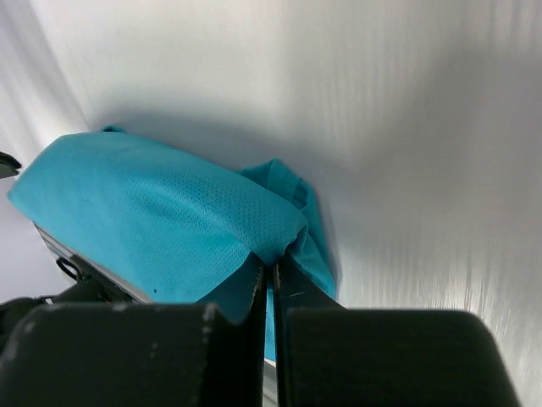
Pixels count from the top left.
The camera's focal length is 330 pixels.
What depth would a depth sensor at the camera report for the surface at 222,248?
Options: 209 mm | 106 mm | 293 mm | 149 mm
149 mm
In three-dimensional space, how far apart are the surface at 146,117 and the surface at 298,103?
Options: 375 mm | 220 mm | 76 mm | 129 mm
129 mm
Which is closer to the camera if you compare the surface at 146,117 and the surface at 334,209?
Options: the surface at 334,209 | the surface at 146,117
the surface at 334,209
